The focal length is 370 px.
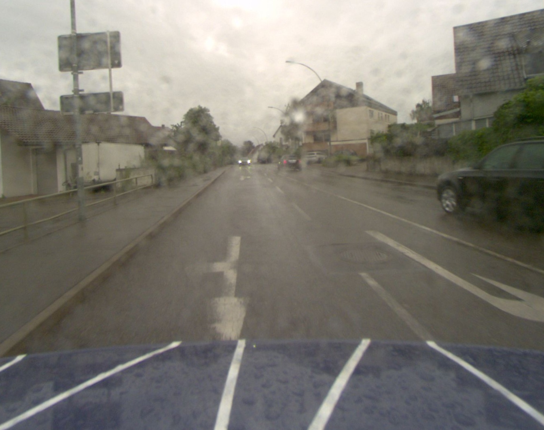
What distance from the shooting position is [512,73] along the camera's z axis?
61.7 feet

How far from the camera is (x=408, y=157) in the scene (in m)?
19.7

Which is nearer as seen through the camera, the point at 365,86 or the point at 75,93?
the point at 75,93

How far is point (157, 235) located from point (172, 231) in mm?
802

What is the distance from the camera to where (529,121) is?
1177cm

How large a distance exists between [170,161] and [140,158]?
1645mm

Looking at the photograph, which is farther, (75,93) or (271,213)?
(271,213)

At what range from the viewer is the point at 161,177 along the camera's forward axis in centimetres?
1838

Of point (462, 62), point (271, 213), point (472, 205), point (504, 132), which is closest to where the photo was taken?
point (472, 205)

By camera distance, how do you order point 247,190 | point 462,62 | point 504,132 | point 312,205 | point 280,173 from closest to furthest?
1. point 312,205
2. point 504,132
3. point 247,190
4. point 462,62
5. point 280,173

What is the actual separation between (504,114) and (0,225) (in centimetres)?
1617

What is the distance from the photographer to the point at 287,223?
344 inches

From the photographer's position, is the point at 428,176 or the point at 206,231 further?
the point at 428,176

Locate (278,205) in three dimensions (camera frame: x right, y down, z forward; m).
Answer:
(0.17, -0.34, 11.45)

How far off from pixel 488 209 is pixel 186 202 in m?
8.50

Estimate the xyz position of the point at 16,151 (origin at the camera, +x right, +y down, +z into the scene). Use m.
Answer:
(-13.43, -3.26, 18.02)

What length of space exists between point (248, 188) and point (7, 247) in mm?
11066

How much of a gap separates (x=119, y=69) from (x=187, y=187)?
10245 mm

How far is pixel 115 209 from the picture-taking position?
37.2 ft

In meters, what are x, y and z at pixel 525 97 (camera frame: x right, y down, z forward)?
(8.03, -3.77, 11.97)

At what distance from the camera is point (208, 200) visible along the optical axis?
543 inches

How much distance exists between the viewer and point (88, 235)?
758 centimetres

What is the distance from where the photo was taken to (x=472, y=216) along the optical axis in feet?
26.7
